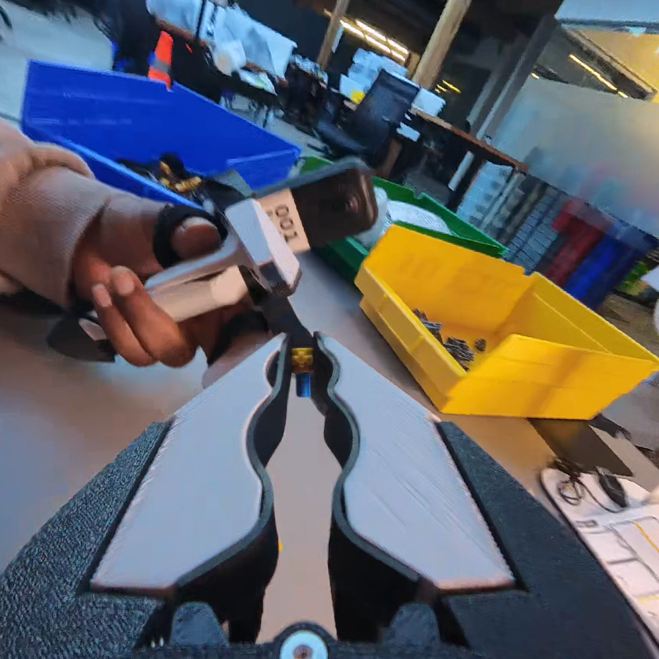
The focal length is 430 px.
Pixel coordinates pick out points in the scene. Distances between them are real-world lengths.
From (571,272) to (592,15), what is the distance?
264.0cm

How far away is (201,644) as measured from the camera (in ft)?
0.156

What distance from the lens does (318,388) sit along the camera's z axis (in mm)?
129

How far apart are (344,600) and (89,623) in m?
0.188

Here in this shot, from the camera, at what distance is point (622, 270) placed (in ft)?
15.445

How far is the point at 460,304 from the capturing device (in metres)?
0.611

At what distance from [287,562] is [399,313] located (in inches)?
11.34

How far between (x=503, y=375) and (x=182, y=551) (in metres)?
0.373

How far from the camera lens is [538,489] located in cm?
37.1

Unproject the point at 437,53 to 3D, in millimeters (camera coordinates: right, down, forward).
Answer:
(1152, -2931, 5102)

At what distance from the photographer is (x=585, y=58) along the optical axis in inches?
214.88

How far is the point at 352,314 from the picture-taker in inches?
20.32

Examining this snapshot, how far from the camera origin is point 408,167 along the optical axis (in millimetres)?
4214

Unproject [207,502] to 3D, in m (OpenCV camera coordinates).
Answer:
(-0.022, 0.031, 0.072)

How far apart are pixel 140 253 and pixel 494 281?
49.9 cm

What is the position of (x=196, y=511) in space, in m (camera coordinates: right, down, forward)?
(-0.023, 0.032, 0.070)

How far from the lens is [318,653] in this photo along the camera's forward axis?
1.88 inches
